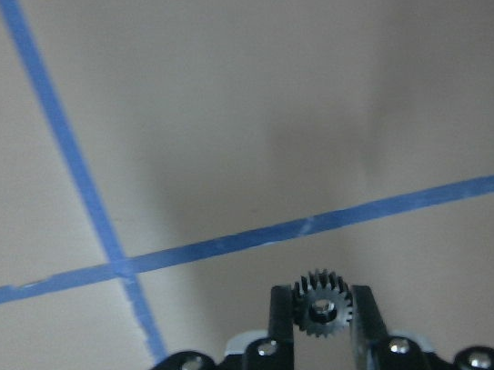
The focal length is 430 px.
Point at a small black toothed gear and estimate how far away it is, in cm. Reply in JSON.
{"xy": [323, 297], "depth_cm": 15.7}
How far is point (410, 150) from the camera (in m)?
0.211
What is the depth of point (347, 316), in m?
0.157
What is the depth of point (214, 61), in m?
0.198
